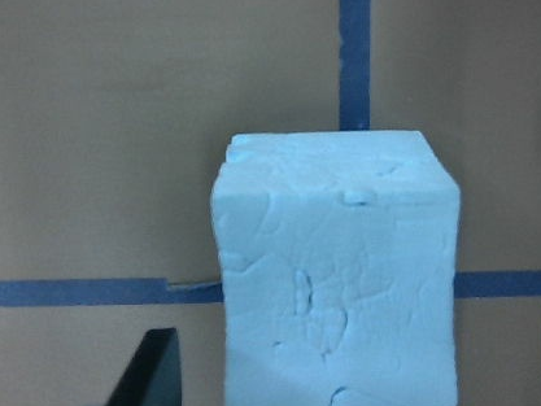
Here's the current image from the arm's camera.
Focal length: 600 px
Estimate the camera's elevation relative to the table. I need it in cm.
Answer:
The lens's height over the table is 19.0 cm.
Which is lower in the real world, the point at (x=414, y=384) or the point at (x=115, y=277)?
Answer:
The one that's lower is the point at (x=115, y=277).
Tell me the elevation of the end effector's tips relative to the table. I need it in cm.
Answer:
The fingertips are 4.7 cm off the table.
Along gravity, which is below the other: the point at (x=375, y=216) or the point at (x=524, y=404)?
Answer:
Of the point at (x=375, y=216) and the point at (x=524, y=404), the point at (x=524, y=404) is lower.
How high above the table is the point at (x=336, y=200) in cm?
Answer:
Measured up from the table, the point at (x=336, y=200) is at 5.8 cm.
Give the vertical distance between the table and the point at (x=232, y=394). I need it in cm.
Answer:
Measured up from the table, the point at (x=232, y=394) is at 6.0 cm.
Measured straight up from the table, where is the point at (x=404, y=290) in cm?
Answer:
The point at (x=404, y=290) is 5.9 cm above the table.
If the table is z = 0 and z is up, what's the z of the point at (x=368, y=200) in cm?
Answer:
Measured up from the table, the point at (x=368, y=200) is at 5.8 cm.
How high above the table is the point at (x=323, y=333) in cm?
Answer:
The point at (x=323, y=333) is 5.9 cm above the table.
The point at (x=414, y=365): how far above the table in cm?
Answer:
The point at (x=414, y=365) is 5.9 cm above the table.
